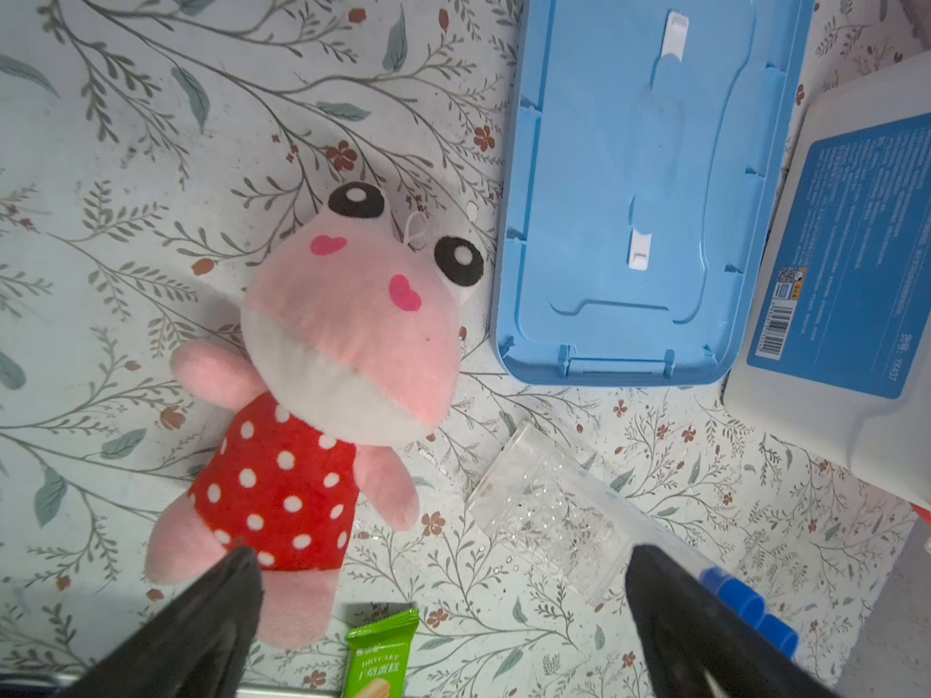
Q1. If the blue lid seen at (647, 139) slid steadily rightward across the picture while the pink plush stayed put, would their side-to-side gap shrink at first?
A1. no

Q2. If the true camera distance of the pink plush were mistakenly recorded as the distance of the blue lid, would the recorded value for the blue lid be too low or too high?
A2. too low

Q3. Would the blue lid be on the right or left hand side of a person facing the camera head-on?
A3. left

